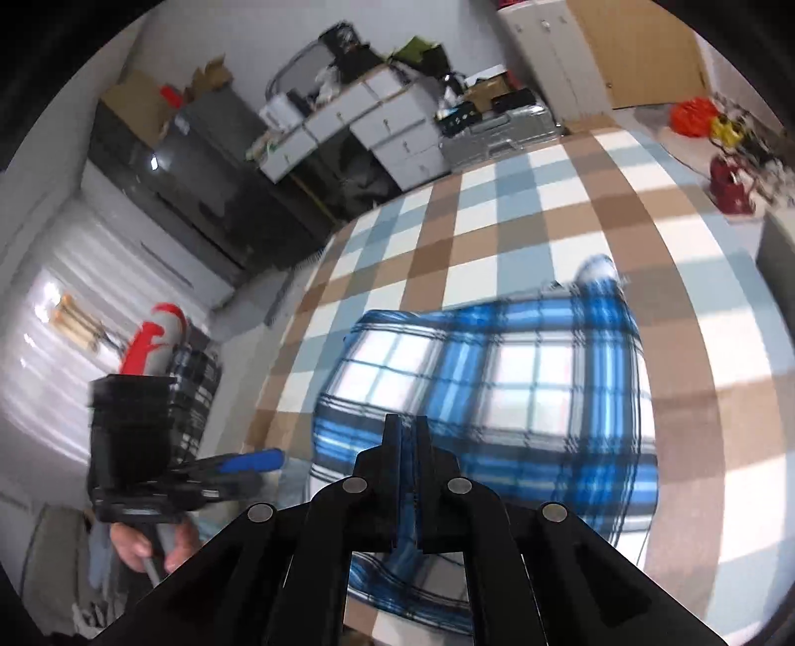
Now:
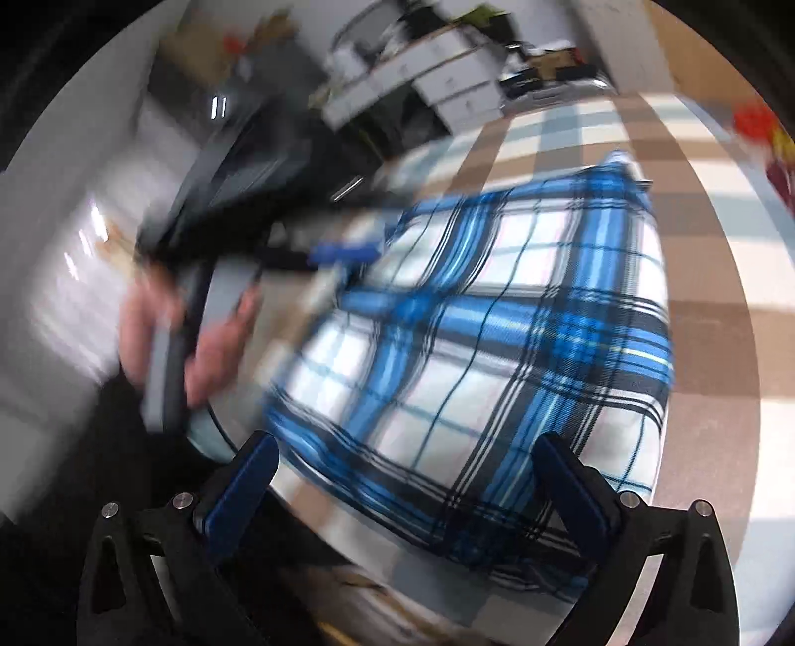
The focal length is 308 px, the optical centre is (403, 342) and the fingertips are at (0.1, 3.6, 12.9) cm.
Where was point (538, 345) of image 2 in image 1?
[561, 499]
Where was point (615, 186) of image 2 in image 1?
[611, 315]
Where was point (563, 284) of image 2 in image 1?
[582, 434]
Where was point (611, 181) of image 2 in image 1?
[606, 308]
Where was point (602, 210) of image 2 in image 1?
[604, 346]
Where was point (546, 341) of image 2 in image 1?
[569, 494]
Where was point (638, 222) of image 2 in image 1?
[633, 355]
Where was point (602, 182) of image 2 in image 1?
[599, 310]
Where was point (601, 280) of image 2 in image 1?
[613, 426]
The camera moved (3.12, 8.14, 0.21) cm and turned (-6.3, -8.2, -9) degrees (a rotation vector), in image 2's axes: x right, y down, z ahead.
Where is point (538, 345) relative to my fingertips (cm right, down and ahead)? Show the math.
In image 1: (561, 499)
Lens distortion: too large to triangulate
Estimated depth ≈ 13.2 cm
Right of the camera ≈ 6.2 cm
Down from the camera ≈ 0.1 cm
From the fingertips = (right, down, depth) - fingertips = (6.2, 0.1, 13.2) - (0.1, 3.6, 12.9) = (6.1, -3.5, 0.3) cm
Between the fingers? no
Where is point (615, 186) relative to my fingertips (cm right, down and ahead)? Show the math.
In image 1: (611, 315)
Lens distortion: too large to triangulate
Estimated depth ≈ 13.5 cm
Right of the camera ≈ 12.8 cm
Down from the camera ≈ -9.4 cm
From the fingertips = (right, down, depth) - fingertips = (12.8, -9.4, 13.5) - (0.1, 3.6, 12.9) = (12.7, -13.0, 0.6) cm
Between the fingers? no
